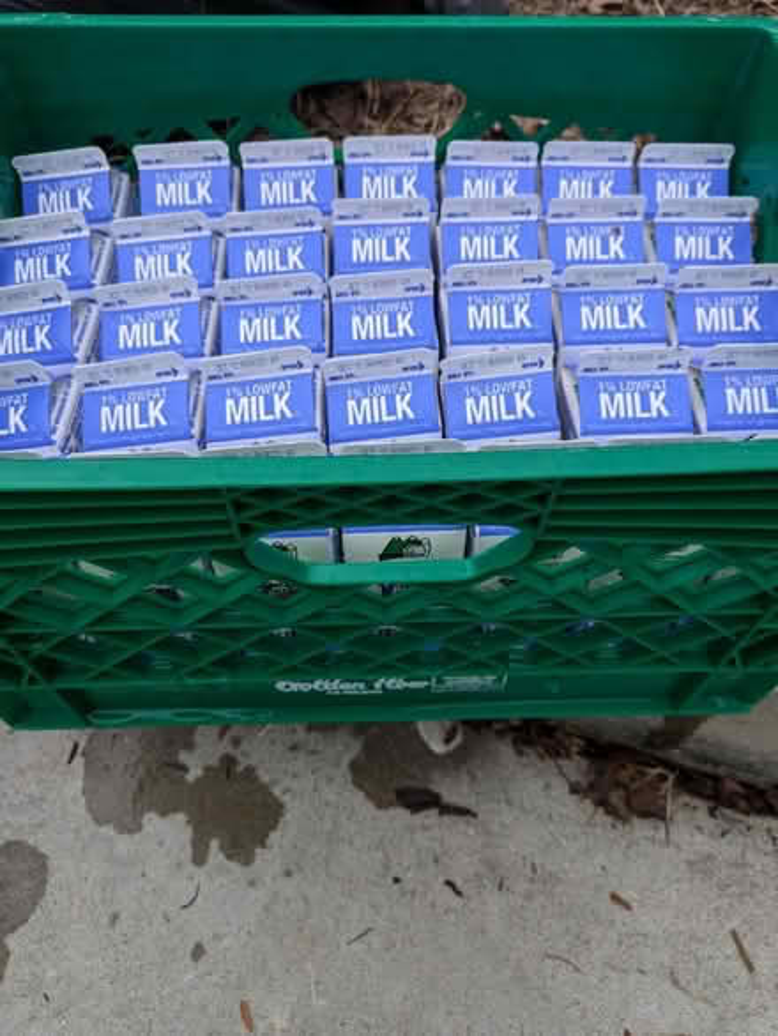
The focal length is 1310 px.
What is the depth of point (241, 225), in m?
0.857
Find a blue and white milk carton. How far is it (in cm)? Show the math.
Position in the image: (630, 395)
Edge pixels: (561, 396), (697, 393)
Apparent span = √((697 − 561)² + (396 − 393)²) = 136 px
Actual span ≈ 8.1 cm
Depth = focal length × actual span / apparent span = 1310 × 8.1 / 136 = 78.0 cm
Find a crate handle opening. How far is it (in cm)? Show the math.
Position in the image: (391, 570)
Edge pixels: (260, 570), (529, 552)
Apparent span = √((529 − 260)² + (570 − 552)²) = 270 px
Actual span ≈ 14.2 cm
Depth = focal length × actual span / apparent span = 1310 × 14.2 / 270 = 68.9 cm
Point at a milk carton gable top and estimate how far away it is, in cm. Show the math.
Position in the image: (181, 154)
Edge pixels: (133, 154), (228, 152)
Apparent span = √((228 − 133)² + (154 − 152)²) = 95 px
Actual span ≈ 6.5 cm
Depth = focal length × actual span / apparent span = 1310 × 6.5 / 95 = 89.6 cm
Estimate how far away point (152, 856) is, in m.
0.965
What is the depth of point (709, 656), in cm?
80.4
